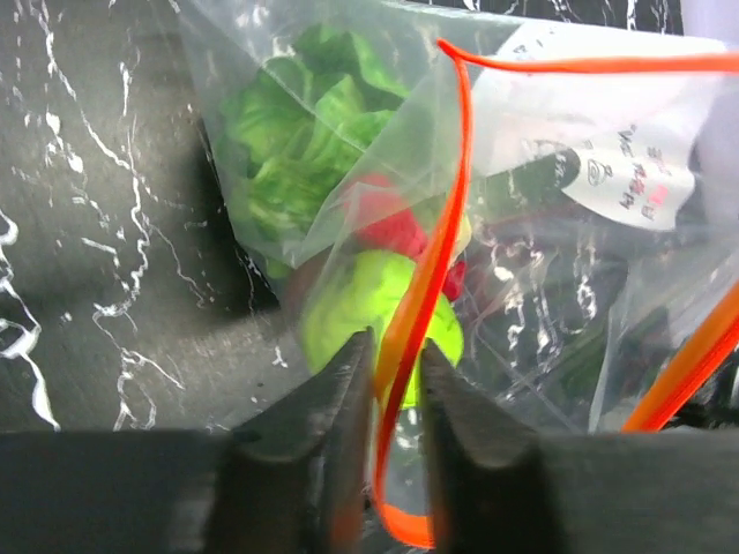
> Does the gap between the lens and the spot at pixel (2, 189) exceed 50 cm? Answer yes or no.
no
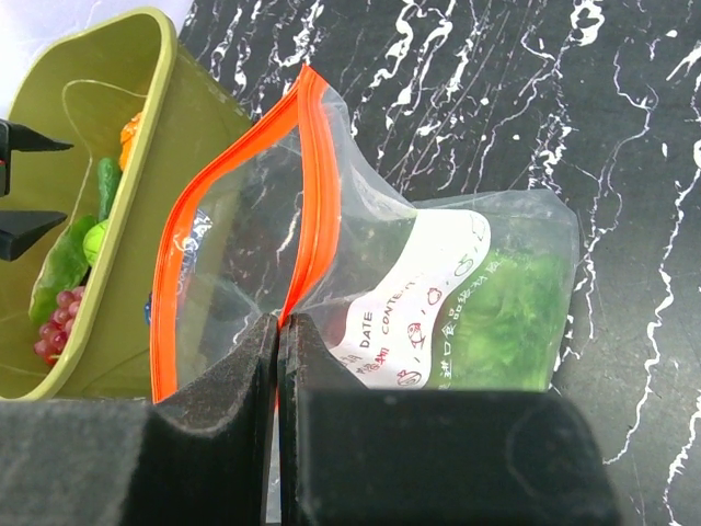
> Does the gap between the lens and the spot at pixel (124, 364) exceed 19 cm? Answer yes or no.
yes
